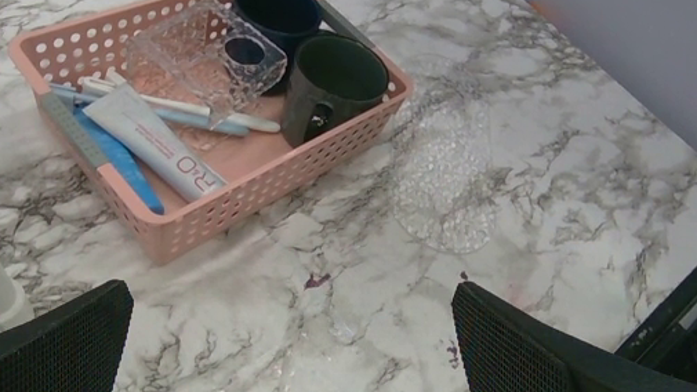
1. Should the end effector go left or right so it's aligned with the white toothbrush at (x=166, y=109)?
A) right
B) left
B
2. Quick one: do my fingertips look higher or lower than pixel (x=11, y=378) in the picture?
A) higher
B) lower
A
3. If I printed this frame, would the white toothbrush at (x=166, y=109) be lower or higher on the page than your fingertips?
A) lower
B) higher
B
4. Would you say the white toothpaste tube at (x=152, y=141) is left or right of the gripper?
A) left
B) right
A
